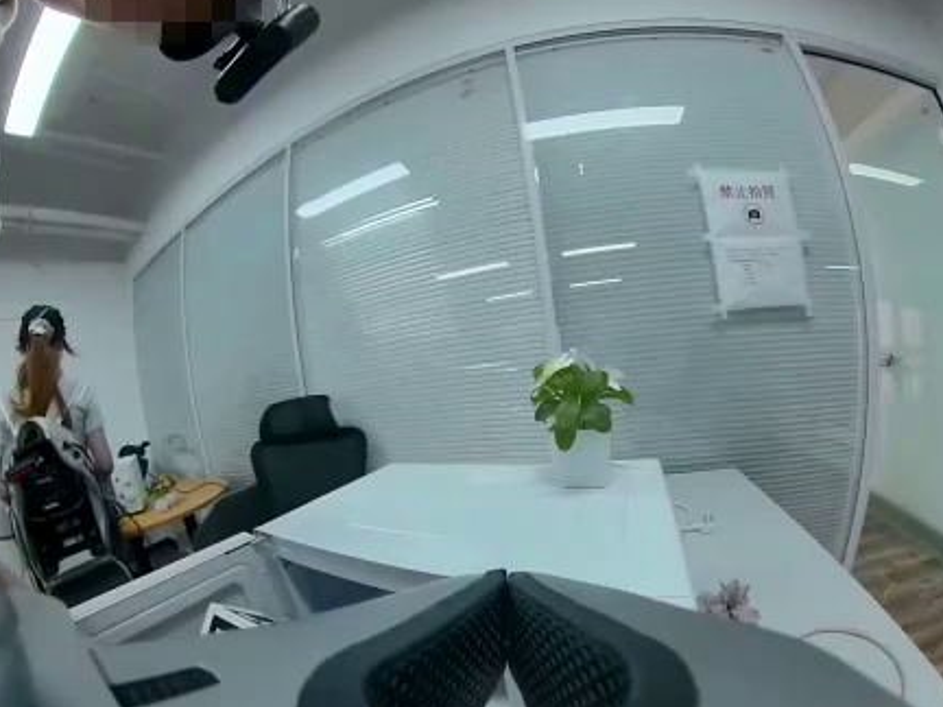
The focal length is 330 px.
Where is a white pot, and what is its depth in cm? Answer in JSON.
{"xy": [579, 468], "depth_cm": 34.2}
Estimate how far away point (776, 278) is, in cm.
86.9
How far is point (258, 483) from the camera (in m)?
1.259
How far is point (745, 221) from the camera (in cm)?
86.8
